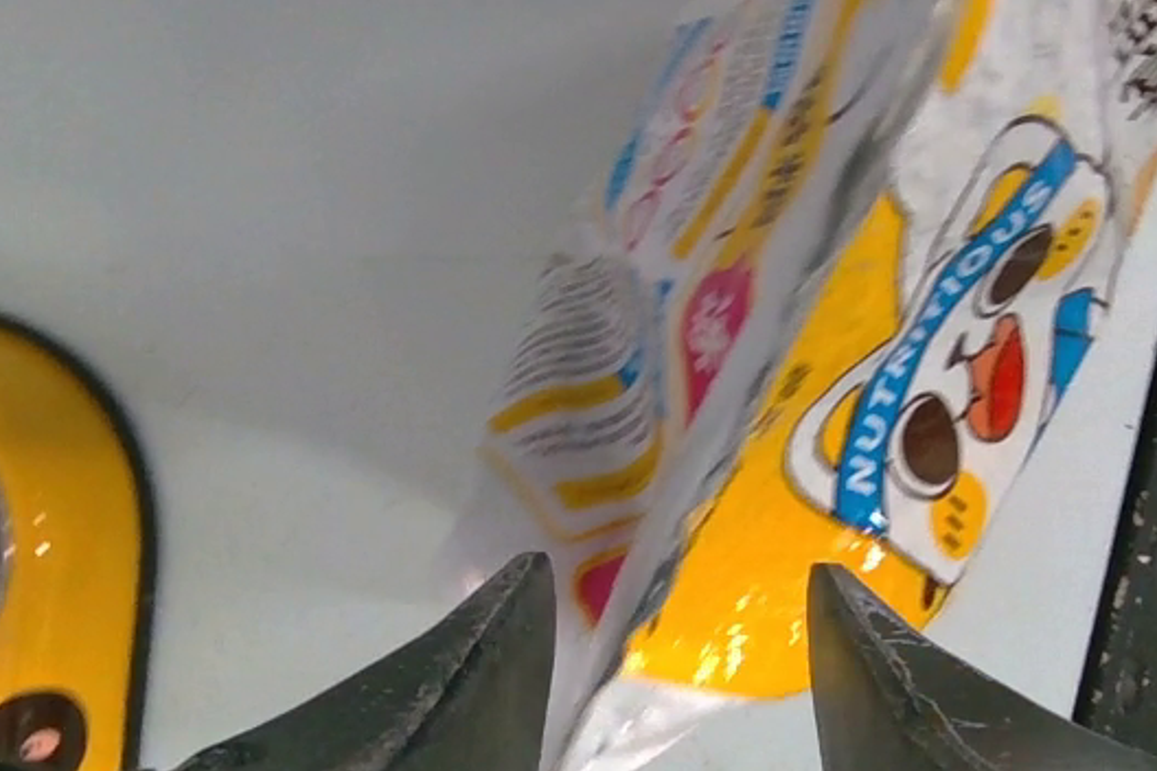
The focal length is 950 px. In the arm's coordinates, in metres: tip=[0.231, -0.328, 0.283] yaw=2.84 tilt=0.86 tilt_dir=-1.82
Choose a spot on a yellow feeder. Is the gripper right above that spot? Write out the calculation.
Yellow feeder: pixel (31, 693)
Going straight down, the gripper lands at: (686, 549)
Offset right in the image ~ -0.296 m
Offset up in the image ~ -0.086 m
Image right, in the arm's axes = (cos(yaw), sin(yaw)) = (cos(2.84), sin(2.84)) = (-0.955, 0.297)
Image up, in the arm's axes = (-sin(yaw), cos(yaw)) = (-0.297, -0.955)
Move = offset right * image right + offset up * image up = -0.296 * (-0.955, 0.297) + (-0.086) * (-0.297, -0.955) = (0.308, -0.006) m
Target = tip + move = (0.231, -0.328) + (0.308, -0.006) = (0.539, -0.334) m
Length of the move = sqrt(0.308**2 + (-0.006)**2) = 0.308 m
Lined up (within 0.02 m)? 0.308 >= 0.02, so no
